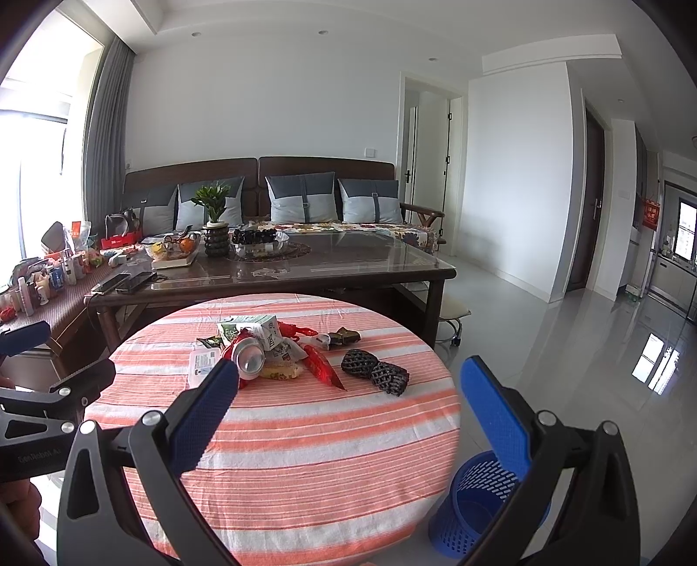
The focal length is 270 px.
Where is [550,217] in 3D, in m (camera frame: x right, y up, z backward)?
(1.810, 0.636, -1.833)

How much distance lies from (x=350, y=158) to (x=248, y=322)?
2359 mm

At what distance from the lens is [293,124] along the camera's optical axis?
2081 mm

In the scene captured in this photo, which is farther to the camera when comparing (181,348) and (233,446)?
(181,348)

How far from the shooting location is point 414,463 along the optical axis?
27.7cm

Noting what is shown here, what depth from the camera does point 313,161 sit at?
2.204 meters

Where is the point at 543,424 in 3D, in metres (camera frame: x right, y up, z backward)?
(0.063, -0.044, -0.061)

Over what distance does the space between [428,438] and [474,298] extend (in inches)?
75.27

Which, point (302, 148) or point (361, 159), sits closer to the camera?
point (302, 148)

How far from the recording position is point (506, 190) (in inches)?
89.13

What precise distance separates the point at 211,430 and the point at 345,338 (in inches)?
17.34

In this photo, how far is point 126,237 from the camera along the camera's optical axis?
4.644 ft

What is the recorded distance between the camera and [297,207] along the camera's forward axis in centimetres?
209.4

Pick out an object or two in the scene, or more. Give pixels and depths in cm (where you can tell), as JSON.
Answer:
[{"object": "basket", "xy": [474, 501]}, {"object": "round tabletop", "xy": [304, 436], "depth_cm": 31.5}, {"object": "carton", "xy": [257, 326], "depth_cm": 40.1}, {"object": "long table", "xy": [348, 261], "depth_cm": 96.1}, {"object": "box", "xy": [204, 366], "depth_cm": 37.9}, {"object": "sofa", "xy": [290, 165], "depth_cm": 214.5}]

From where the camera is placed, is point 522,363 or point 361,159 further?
point 361,159

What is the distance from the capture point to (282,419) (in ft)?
1.111

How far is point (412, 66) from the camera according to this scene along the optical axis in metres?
2.123

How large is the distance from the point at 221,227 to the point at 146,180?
1674mm
